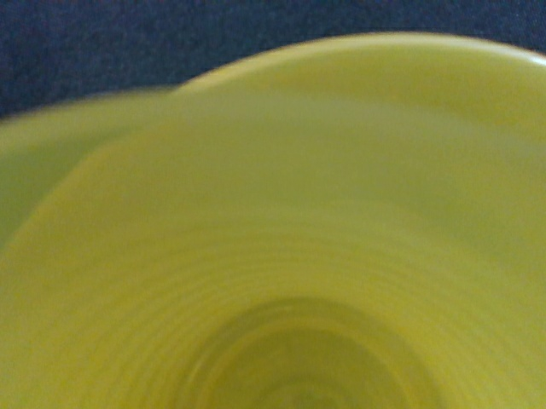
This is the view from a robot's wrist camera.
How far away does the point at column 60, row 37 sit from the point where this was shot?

The point at column 60, row 37 is at a depth of 4.4 inches.

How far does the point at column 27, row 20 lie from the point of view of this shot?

The estimated depth of the point at column 27, row 20 from the camera is 4.4 inches.

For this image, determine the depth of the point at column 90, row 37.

The z-distance from the camera to the point at column 90, row 37 is 4.4 inches.

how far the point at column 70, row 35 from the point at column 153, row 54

A straight line from the point at column 70, row 35 to the point at column 153, row 54 would be 0.7 inches long.

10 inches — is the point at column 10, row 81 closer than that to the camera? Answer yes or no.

Yes

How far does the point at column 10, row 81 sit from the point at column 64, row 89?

From the point at column 64, row 89 to the point at column 10, row 81 it is 0.5 inches.

